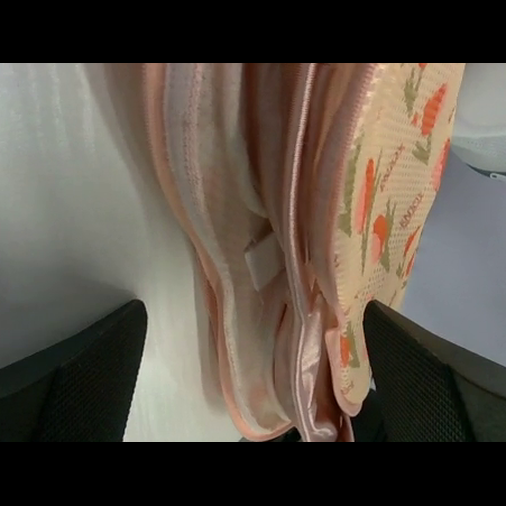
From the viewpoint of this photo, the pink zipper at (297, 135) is 11 centimeters away.
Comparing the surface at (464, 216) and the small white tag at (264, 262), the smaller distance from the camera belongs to the small white tag at (264, 262).
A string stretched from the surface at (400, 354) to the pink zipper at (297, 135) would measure 6 centimeters.
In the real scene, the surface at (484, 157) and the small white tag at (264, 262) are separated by 35 centimeters, point to point.
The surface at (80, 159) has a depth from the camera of 11 centimeters.
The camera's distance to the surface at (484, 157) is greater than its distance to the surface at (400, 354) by 31 centimeters.
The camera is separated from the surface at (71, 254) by 11 centimeters.
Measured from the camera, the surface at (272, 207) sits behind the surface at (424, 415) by 4 centimeters.
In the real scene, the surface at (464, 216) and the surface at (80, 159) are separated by 54 centimeters, point to point.
